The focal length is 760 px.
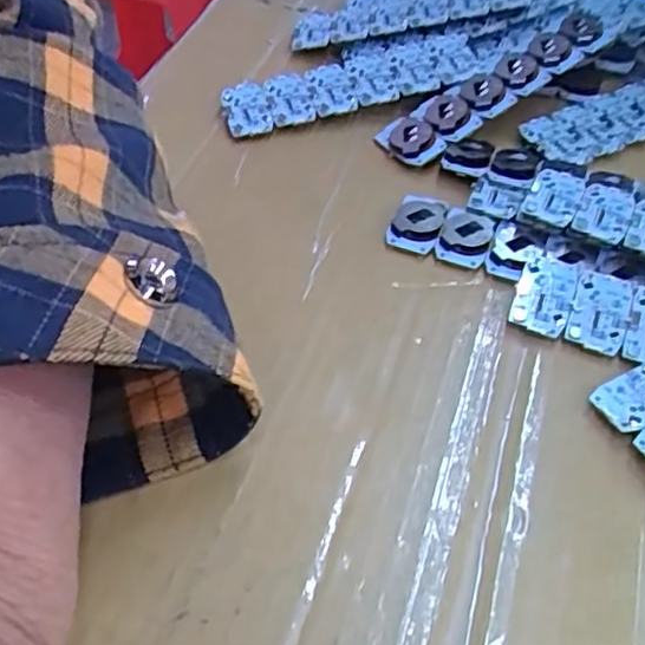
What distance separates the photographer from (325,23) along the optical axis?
356mm

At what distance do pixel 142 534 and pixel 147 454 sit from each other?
2.2cm

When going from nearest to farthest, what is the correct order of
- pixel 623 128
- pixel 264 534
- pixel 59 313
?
pixel 59 313 < pixel 264 534 < pixel 623 128

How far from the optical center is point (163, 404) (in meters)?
0.219

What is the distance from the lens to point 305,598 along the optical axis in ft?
0.613

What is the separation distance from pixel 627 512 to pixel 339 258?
12.2cm

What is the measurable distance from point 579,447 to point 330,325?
84 millimetres

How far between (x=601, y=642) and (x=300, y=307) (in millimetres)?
130

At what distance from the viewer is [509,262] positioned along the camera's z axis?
0.260 meters

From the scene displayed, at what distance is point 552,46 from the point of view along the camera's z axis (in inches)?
12.35

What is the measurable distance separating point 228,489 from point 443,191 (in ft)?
0.465

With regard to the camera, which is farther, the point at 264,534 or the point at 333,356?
the point at 333,356

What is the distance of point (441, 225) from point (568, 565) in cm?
12.6

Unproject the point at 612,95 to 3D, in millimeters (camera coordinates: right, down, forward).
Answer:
(125, -98, 325)

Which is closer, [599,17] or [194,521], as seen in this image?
[194,521]

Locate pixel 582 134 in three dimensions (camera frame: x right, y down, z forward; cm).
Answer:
(10.6, -7.6, 30.6)

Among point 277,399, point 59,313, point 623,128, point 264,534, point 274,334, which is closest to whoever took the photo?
point 59,313

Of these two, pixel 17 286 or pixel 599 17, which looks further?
pixel 599 17

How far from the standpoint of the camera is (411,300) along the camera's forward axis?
10.00 inches

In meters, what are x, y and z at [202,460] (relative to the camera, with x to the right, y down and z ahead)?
(-0.033, 0.038, 0.209)

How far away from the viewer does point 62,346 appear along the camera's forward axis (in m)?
0.156

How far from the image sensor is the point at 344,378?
0.229 m

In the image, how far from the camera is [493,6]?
33.5cm
